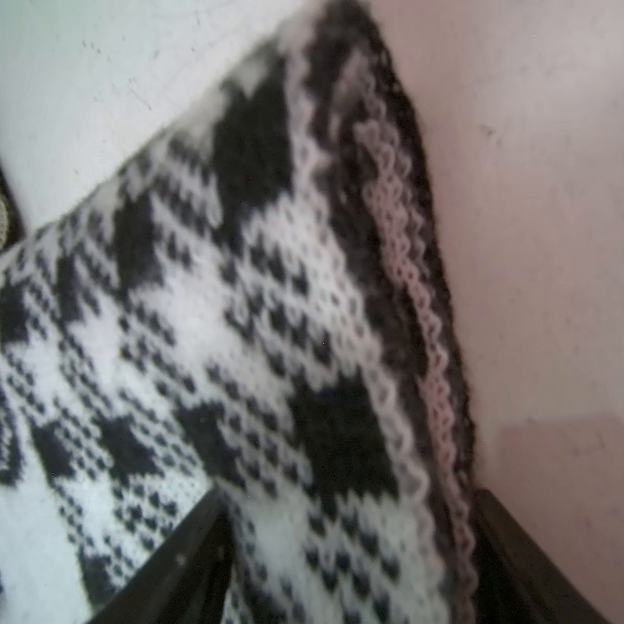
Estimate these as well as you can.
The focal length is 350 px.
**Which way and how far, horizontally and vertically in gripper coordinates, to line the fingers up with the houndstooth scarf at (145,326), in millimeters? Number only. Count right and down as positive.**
[-48, -50]

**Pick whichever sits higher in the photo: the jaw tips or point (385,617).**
the jaw tips

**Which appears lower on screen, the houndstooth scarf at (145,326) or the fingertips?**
the fingertips

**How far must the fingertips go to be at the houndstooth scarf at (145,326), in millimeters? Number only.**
70

